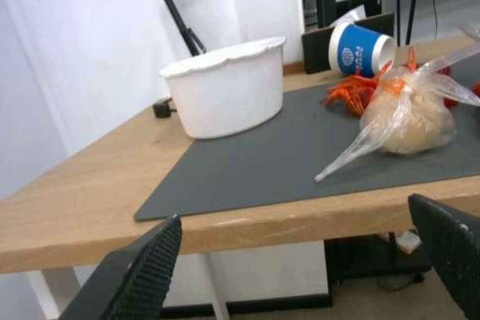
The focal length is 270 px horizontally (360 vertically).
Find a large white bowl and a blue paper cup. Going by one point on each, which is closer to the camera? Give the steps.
Large white bowl: pixel (228, 88), depth ≈ 41.2 cm
Blue paper cup: pixel (360, 48), depth ≈ 53.8 cm
Comparison: 41.2 < 53.8
Answer: large white bowl
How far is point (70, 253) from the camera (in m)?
0.297
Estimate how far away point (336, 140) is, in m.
0.348
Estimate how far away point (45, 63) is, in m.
0.906
